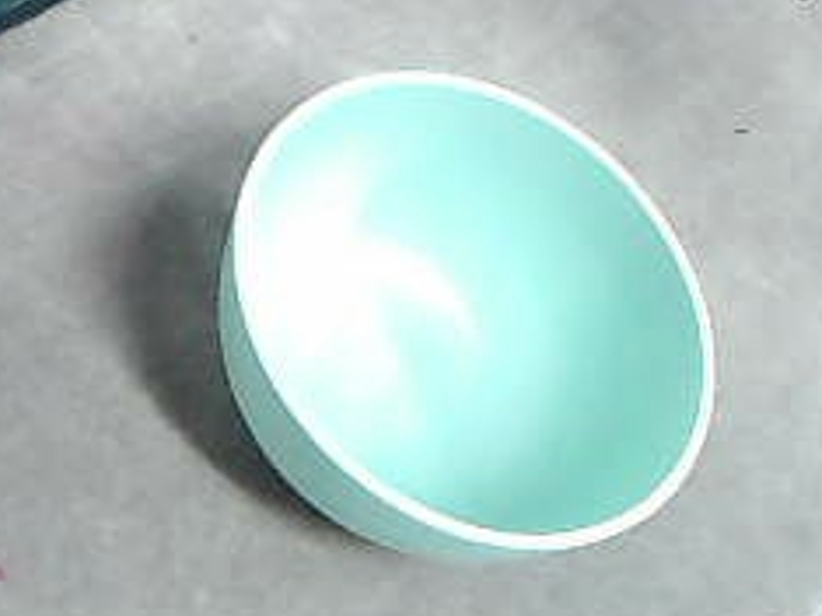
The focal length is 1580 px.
In reality, the bowl is 0.116m wide.
Looking through the camera, the bowl is about 0.423m away.
